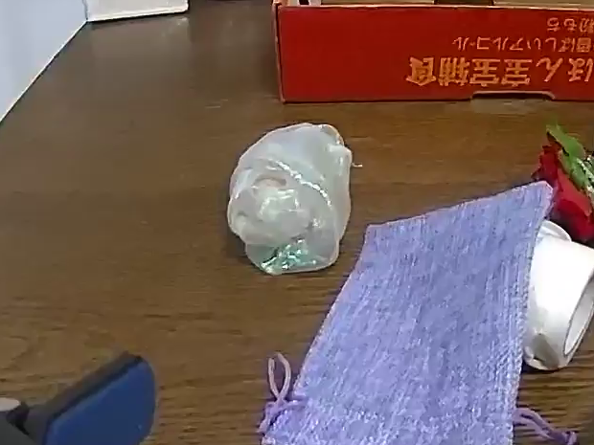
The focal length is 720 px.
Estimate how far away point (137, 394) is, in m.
0.12
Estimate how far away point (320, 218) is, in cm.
31.3
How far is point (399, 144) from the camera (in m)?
0.44
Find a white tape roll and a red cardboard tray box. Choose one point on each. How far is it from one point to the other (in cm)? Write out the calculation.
White tape roll: pixel (567, 282), depth ≈ 26.0 cm
Red cardboard tray box: pixel (376, 19), depth ≈ 45.5 cm
Offset in the image plane ≈ 16.1 cm
Depth offset = 45.5 − 26.0 = 19.5 cm
Total distance = √(offset in the image plane² + depth offset²) = √(16.1² + 19.5²) = 25.3 cm
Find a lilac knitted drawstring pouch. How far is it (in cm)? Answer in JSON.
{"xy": [401, 390], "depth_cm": 26.0}
